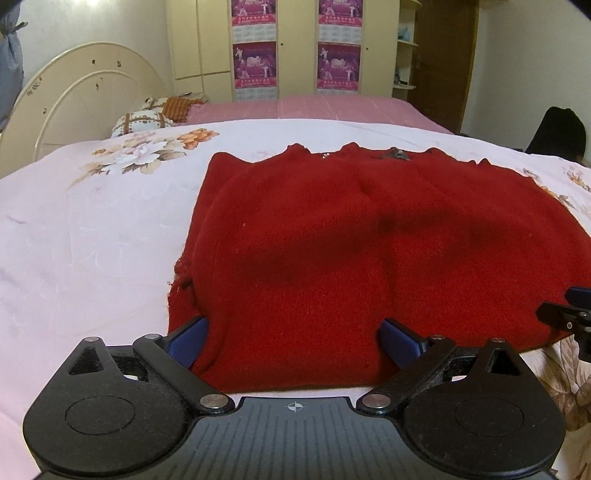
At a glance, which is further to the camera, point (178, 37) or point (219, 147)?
point (178, 37)

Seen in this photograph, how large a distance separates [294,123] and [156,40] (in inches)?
96.11

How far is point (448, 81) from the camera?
250.3 centimetres

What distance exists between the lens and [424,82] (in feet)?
8.356

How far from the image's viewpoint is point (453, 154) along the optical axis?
0.331m

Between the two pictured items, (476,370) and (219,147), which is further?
(219,147)

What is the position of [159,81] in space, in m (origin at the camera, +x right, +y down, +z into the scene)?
(-1.203, -1.501, 1.850)

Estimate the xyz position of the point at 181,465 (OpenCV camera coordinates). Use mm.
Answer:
(-23, 42, 39)

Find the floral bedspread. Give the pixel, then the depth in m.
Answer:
(92, 236), 0.195 m

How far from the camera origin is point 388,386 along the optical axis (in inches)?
2.64

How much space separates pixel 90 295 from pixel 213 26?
8.838 feet

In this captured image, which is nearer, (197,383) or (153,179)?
(197,383)

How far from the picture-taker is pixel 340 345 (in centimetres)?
12.5

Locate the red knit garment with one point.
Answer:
(369, 251)

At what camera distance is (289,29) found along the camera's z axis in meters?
1.859

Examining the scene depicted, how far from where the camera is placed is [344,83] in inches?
88.43

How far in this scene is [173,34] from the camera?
175.2 cm

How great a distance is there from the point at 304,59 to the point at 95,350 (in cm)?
270.0
